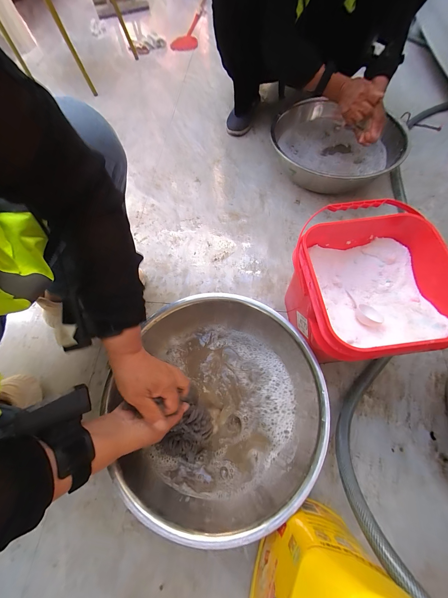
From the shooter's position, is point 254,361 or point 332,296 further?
point 254,361

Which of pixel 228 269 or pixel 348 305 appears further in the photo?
pixel 228 269

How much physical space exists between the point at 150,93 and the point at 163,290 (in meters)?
0.984

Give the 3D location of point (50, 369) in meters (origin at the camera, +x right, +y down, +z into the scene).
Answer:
(-0.414, 0.169, 0.542)

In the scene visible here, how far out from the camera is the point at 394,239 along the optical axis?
0.429 metres

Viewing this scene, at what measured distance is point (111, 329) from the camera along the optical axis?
10.93 inches

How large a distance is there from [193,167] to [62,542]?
3.302 ft

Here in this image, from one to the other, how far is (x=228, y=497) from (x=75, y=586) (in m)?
0.303

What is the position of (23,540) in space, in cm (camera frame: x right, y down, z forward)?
(-36.4, 43.7, 41.2)

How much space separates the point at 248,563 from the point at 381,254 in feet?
1.936

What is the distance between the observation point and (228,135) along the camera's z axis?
0.858m

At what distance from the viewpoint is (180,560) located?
0.394 m

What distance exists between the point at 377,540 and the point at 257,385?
9.96 inches

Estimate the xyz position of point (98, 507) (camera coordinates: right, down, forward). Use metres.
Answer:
(-0.236, 0.393, 0.428)

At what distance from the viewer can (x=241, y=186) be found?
75.1 centimetres

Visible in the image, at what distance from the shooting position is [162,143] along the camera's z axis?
2.890 ft

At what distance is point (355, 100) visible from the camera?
1.946ft

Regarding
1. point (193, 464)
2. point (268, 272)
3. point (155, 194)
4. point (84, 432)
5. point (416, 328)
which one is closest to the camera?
point (84, 432)

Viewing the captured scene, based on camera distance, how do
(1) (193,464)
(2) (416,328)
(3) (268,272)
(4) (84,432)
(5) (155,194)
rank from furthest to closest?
(5) (155,194), (3) (268,272), (1) (193,464), (2) (416,328), (4) (84,432)

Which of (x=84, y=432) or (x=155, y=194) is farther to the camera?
(x=155, y=194)

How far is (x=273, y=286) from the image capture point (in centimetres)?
60.4

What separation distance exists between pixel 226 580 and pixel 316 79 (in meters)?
1.109

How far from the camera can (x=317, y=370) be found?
40.8 centimetres
